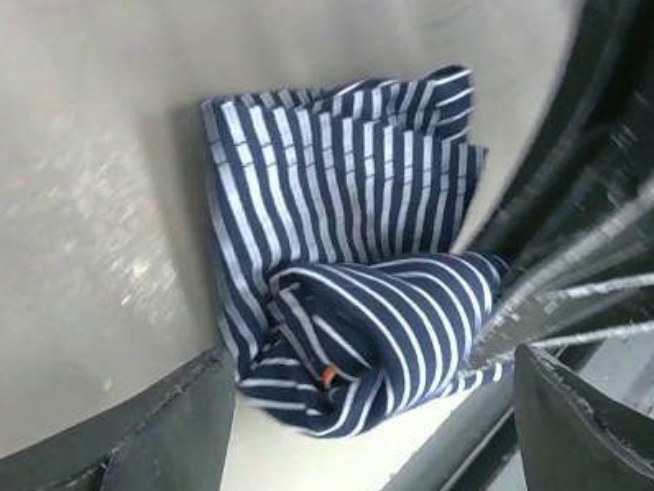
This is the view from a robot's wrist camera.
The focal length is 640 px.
What distance separates the surface at (255, 161) from the surface at (7, 253)? Use a full sentence. In the real scene, the surface at (255, 161) and the surface at (7, 253) are separated by 0.070 metres, point to point.
Please estimate how far the surface at (309, 431) lies from the surface at (150, 255). Use a full sentence. The surface at (309, 431) and the surface at (150, 255) are 0.067 metres apart.
quick q: the surface at (173, 76) under 0.32 metres from the cam? Write 1 for yes and 0 for no. 1
distance camera the surface at (357, 301)
Use a full sentence. The estimated depth of the surface at (357, 301) from the camera is 0.164 metres.
The surface at (214, 160) to the surface at (357, 301), how far? Use a full sentence. distance from the surface at (214, 160) to the surface at (357, 301) is roughly 0.059 metres
Checking: how far is the surface at (309, 431) from my camera right now? Use a full sentence. The surface at (309, 431) sits 0.165 metres from the camera.
Does the camera see the surface at (214, 160) from a shorter distance than the surface at (7, 253)? Write 1 for yes and 0 for no. 0
distance camera the surface at (255, 161)
Use a full sentence. The surface at (255, 161) lies at roughly 0.191 metres from the camera.
